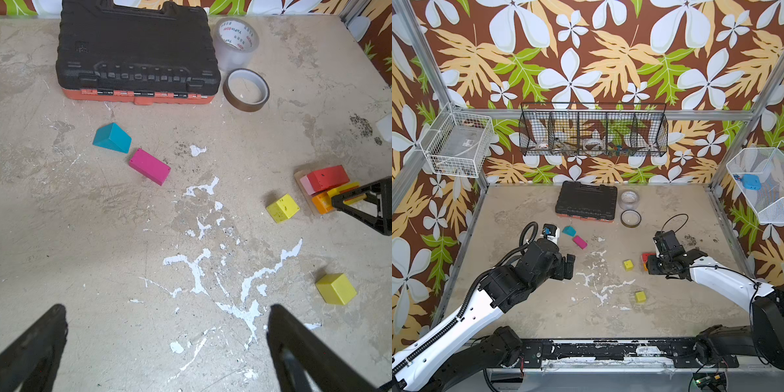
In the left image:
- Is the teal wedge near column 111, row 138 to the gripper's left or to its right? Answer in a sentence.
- Compared with the jaws, the teal wedge near column 111, row 138 is off to the left.
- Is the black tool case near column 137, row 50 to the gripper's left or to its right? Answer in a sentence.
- Compared with the jaws, the black tool case near column 137, row 50 is off to the left.
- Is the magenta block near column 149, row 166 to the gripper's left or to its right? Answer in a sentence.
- Compared with the jaws, the magenta block near column 149, row 166 is off to the left.
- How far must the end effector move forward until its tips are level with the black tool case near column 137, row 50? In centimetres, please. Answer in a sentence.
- Projected onto the approach axis, the distance from the fingertips to the black tool case near column 137, row 50 comes to 35.9 centimetres.
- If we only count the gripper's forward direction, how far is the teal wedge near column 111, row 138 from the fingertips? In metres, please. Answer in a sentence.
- For the fingertips to be even with the teal wedge near column 111, row 138, the arm must advance 0.273 metres.
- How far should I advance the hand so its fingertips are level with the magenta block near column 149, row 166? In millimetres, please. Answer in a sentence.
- The approach depth from the fingertips to the magenta block near column 149, row 166 is about 260 millimetres.
